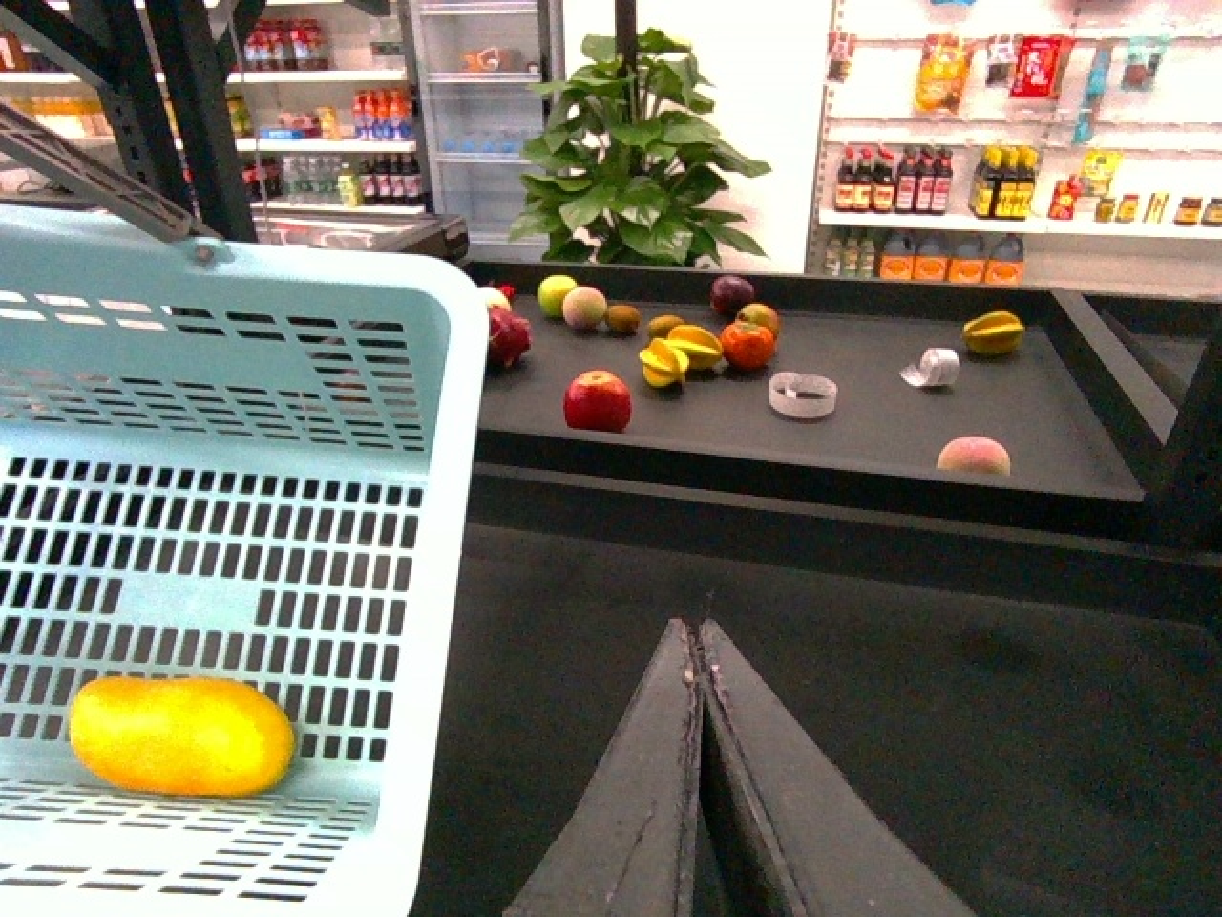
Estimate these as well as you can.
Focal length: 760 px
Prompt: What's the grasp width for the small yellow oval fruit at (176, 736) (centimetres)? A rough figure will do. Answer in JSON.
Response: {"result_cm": 6}

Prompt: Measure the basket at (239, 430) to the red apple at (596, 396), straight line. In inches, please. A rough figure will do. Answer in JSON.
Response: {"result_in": 22}

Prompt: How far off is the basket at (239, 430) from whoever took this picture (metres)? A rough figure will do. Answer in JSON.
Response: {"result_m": 0.49}

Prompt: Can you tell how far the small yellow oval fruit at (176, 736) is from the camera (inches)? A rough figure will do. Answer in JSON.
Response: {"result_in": 16}

